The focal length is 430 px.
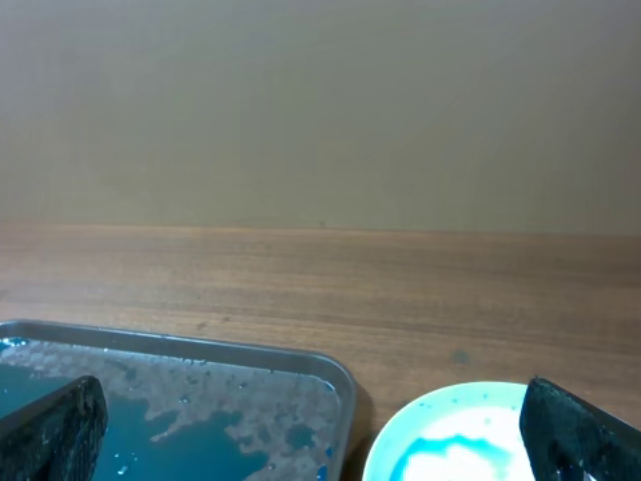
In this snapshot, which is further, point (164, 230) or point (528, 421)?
point (164, 230)

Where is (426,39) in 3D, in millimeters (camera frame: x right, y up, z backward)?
(124, 236, -507)

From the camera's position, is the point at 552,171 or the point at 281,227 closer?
the point at 552,171

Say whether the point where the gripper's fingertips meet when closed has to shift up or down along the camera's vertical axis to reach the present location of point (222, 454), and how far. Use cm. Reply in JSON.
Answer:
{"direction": "down", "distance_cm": 11.4}

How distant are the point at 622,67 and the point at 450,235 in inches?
10.57

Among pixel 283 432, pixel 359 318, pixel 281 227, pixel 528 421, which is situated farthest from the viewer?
pixel 281 227

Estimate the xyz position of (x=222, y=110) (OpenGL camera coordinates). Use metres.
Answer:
(-0.136, 0.181, -0.598)

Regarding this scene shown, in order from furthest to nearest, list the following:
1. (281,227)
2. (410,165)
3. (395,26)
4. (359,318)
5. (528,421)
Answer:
(281,227) → (410,165) → (395,26) → (359,318) → (528,421)

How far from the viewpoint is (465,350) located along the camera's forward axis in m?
0.384

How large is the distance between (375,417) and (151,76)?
0.531 metres

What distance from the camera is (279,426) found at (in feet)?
1.040

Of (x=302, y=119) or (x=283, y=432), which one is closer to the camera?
(x=283, y=432)

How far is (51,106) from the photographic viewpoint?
65.1 centimetres

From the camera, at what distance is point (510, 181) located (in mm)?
561

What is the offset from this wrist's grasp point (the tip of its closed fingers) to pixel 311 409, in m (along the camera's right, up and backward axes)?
(-0.005, -0.094, -0.235)

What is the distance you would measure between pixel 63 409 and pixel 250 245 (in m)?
0.536

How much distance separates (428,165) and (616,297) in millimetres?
260

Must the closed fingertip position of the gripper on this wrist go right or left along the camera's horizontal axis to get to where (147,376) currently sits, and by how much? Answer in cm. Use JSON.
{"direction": "left", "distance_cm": 15.0}

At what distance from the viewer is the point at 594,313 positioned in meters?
0.419

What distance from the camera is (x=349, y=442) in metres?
0.289

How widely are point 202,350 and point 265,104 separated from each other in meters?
0.342

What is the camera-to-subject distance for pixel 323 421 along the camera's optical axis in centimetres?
31.8

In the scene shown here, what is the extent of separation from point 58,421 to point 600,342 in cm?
42.6

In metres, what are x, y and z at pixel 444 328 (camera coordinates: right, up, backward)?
(0.118, -0.083, -0.415)

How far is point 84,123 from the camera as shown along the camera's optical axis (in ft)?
2.142

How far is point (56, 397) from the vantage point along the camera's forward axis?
0.078m

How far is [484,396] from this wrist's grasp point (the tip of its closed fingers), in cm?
25.0
